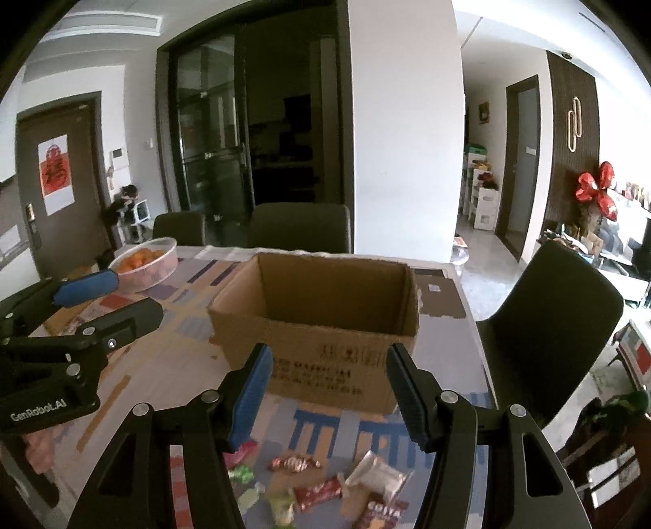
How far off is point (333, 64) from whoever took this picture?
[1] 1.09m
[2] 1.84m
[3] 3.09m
[1]
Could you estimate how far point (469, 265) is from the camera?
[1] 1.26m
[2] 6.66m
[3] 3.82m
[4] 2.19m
[4]
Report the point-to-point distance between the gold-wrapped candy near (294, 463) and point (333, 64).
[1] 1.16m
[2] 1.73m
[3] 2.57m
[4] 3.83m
[2]
